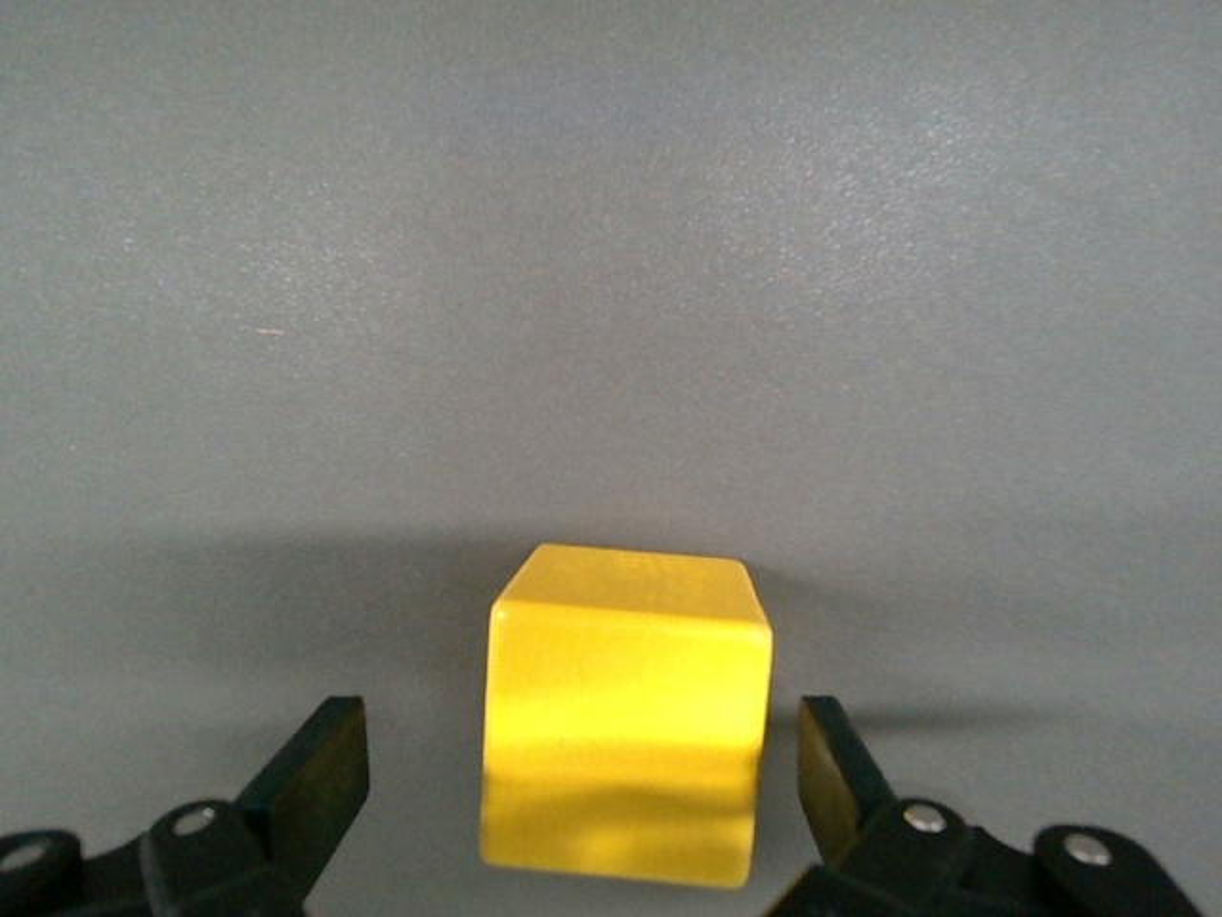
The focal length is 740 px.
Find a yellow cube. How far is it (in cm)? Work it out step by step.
Location: (631, 658)
Edges: (485, 701), (763, 726)
Apparent span = sqrt((763 - 485)**2 + (726 - 701)**2) = 279 px
Physical span ~ 4.7 cm
Depth = focal length * physical span / apparent span = 740 * 4.7 / 279 = 12.5 cm
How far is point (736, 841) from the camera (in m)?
0.12
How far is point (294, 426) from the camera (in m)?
0.18
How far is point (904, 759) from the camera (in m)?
0.18
